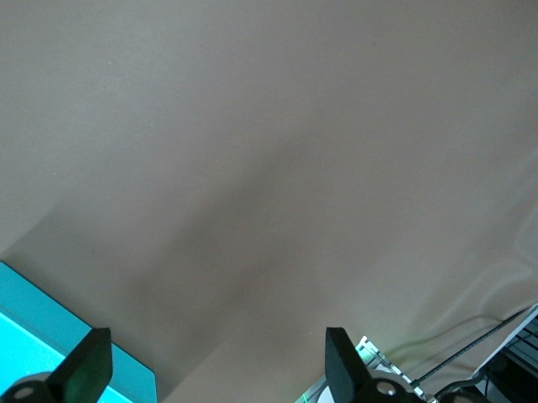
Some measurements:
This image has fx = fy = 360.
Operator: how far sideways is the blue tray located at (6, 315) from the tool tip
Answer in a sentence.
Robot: The arm's lateral step to align the jaws with the blue tray located at (6, 315) is 26.7 cm to the left.
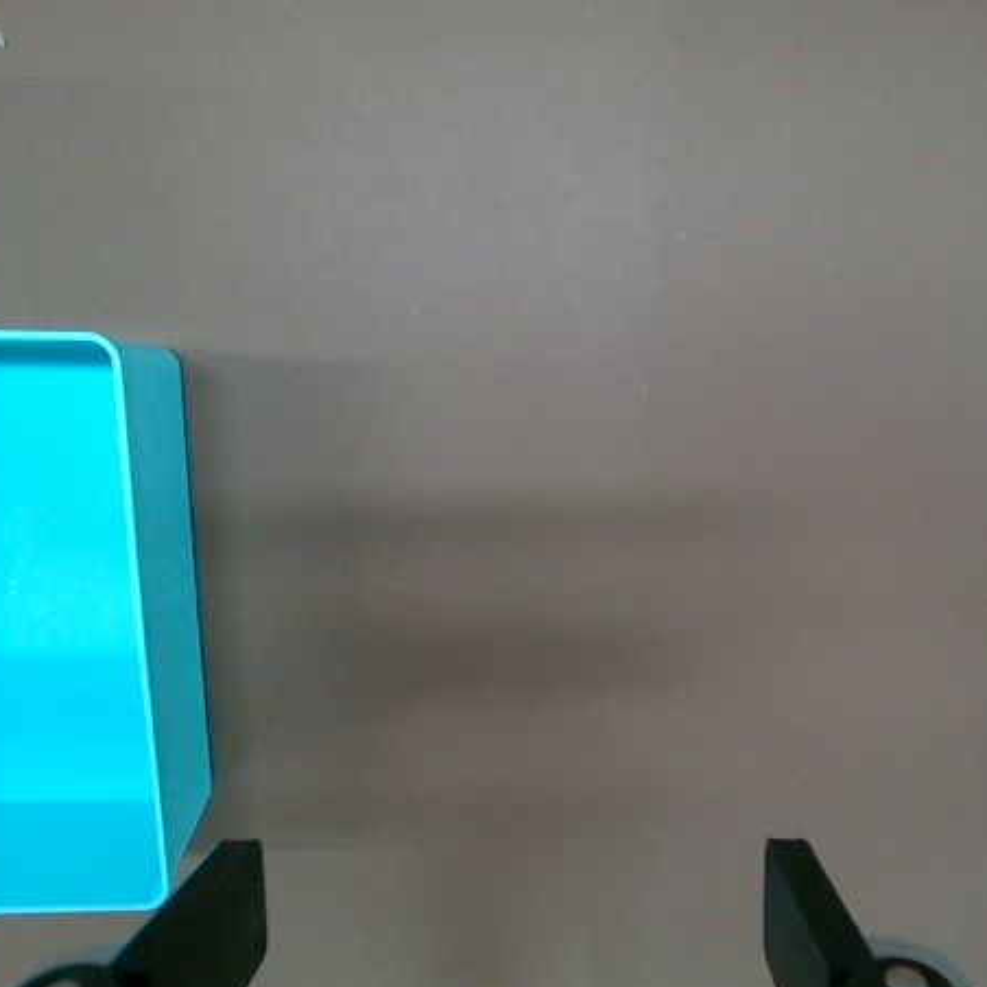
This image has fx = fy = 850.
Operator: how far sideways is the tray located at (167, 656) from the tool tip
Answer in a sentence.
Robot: The arm's lateral step to align the jaws with the tray located at (167, 656) is 22.0 cm to the left.
